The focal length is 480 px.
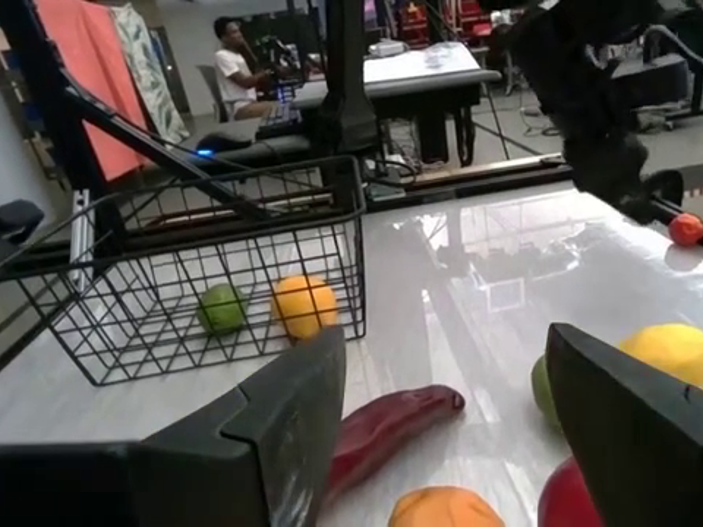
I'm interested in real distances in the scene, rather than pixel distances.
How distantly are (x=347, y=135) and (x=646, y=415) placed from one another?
0.634 metres

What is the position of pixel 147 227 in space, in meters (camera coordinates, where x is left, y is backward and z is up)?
(0.318, -0.782, 0.056)

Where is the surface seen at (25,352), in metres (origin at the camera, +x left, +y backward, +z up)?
(0.330, -0.516, -0.090)

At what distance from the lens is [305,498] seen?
79mm

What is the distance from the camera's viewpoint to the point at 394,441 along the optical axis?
282mm

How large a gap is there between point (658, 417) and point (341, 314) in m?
0.410

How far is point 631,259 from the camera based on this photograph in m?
0.456

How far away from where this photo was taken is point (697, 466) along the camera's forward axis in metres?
0.054

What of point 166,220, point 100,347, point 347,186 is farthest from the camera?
point 166,220

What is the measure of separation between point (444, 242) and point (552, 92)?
9.22 inches

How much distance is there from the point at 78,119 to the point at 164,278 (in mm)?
243

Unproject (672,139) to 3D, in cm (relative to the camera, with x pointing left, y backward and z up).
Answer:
(-249.2, -341.8, 96.5)

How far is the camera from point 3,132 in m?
3.634

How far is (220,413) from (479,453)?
254mm

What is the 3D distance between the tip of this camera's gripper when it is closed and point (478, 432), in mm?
219

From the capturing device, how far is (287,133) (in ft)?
3.647

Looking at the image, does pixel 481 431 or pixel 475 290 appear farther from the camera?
pixel 475 290

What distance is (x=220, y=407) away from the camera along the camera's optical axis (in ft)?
0.229

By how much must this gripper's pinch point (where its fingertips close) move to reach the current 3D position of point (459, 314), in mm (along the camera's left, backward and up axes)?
(-77, -322, -27)

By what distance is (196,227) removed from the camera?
0.775m

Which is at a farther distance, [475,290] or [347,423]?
[475,290]

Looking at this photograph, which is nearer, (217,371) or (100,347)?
(217,371)

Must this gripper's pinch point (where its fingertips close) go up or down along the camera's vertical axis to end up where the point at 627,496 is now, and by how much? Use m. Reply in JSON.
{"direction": "down", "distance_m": 0.018}

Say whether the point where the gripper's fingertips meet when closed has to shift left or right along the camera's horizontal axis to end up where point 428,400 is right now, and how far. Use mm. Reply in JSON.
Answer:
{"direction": "right", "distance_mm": 27}

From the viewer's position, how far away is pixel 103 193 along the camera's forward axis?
0.715 metres

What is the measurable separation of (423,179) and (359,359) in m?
0.461

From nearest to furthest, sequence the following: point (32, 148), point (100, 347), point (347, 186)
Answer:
point (100, 347) → point (347, 186) → point (32, 148)
